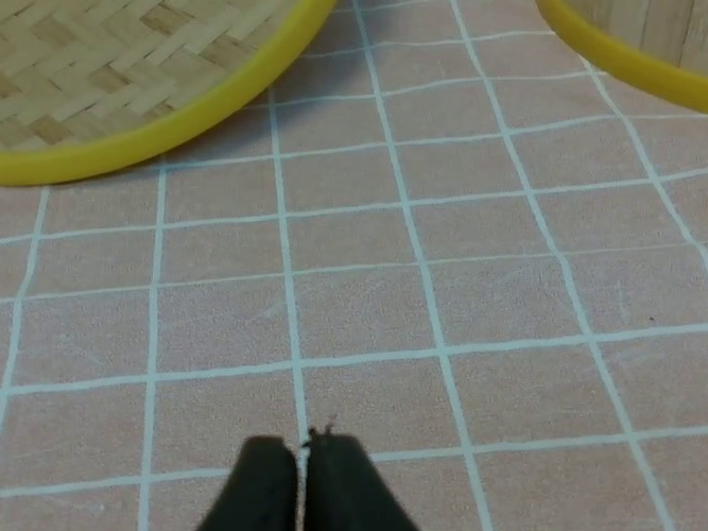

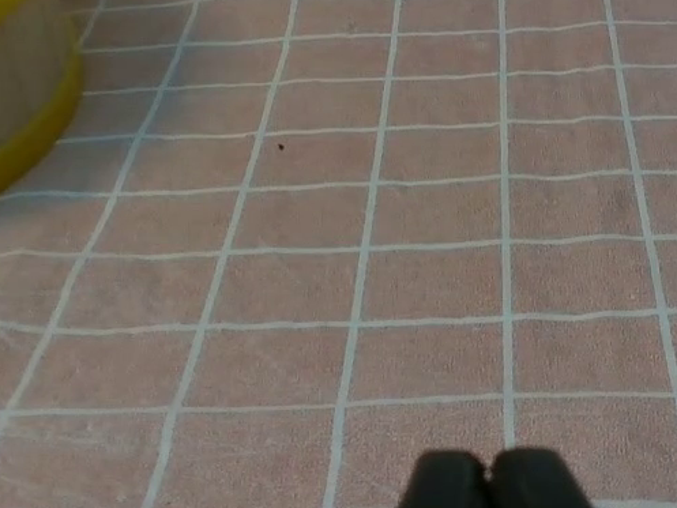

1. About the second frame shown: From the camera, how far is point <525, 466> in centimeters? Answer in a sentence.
From the lens, point <525, 466> is about 11.0 cm away.
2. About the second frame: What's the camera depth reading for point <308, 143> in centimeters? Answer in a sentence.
From where the picture was taken, point <308, 143> is about 47.2 cm away.
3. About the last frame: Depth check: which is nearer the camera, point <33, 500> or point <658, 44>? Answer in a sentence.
Out of point <33, 500> and point <658, 44>, closest to the camera is point <33, 500>.
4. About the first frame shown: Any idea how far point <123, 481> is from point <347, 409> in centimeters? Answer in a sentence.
The distance from point <123, 481> to point <347, 409> is 7.1 cm.
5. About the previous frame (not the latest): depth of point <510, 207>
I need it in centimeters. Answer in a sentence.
Measured from the camera, point <510, 207> is 36.7 cm away.
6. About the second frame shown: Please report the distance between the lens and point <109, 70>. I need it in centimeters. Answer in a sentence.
Along the camera's viewing axis, point <109, 70> is 54.2 cm out.
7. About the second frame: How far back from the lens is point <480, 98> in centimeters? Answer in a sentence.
Along the camera's viewing axis, point <480, 98> is 48.5 cm out.
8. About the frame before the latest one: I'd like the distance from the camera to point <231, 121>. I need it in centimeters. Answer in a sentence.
Point <231, 121> lies at roughly 41.5 cm from the camera.
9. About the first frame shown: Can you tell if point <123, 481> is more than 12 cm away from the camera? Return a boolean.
true
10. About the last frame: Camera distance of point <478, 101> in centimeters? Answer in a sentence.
Point <478, 101> is at a depth of 48.6 cm.
